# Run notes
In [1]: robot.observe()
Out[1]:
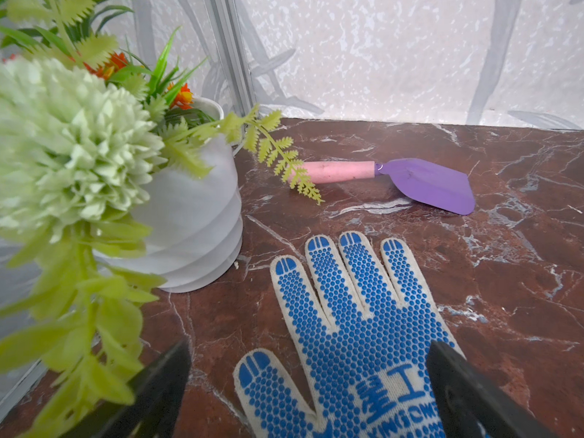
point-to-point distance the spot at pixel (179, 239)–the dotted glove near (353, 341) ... 13.3 cm
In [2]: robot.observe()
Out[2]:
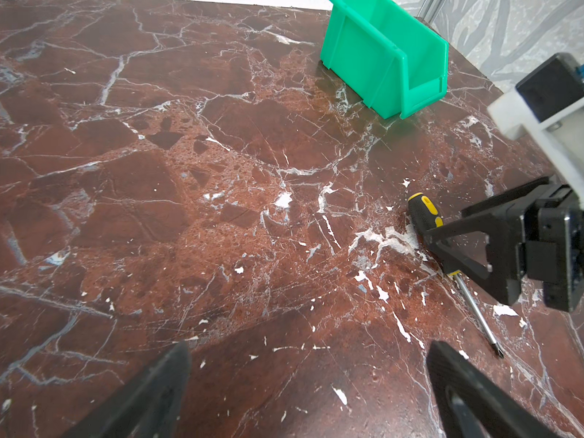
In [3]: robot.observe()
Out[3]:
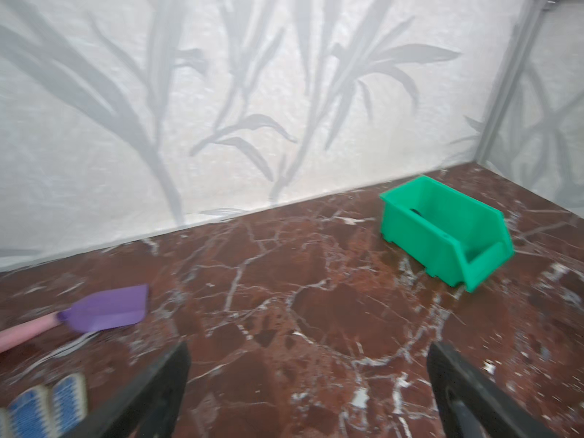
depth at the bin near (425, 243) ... 36.5 cm
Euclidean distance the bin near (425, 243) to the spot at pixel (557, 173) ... 45.7 cm
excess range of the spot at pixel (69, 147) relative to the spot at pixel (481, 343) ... 13.2 cm
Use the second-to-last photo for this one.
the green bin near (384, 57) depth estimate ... 29.9 cm
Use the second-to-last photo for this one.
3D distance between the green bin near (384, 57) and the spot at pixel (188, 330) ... 34.5 cm
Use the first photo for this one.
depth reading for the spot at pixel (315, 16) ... 36.1 cm
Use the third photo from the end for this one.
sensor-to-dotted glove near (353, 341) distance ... 16.6 cm
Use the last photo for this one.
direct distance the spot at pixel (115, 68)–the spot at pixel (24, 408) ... 41.5 cm
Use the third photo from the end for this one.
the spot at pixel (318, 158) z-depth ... 33.8 cm
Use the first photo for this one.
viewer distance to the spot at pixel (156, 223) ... 15.1 cm
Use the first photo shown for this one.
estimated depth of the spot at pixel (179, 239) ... 16.6 cm
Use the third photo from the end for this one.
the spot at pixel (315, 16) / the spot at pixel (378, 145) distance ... 20.5 cm
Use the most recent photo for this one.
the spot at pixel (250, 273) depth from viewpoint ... 41.0 cm
